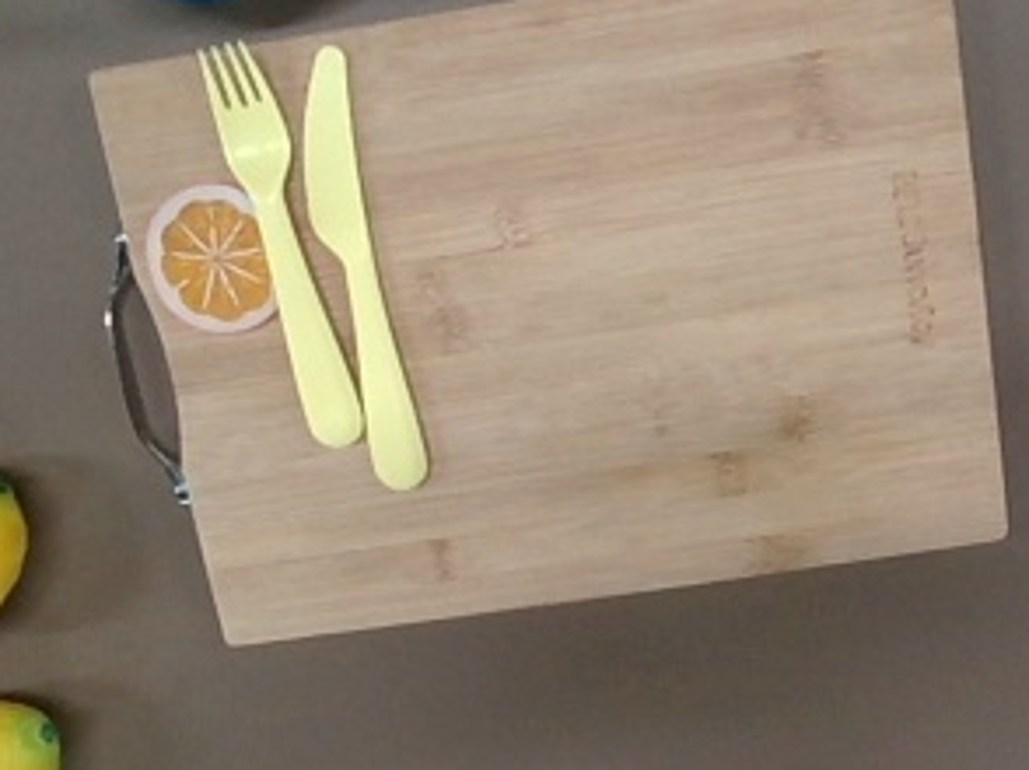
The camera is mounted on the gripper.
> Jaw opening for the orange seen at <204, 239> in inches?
1.8 inches
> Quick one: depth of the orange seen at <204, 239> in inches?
20.6 inches
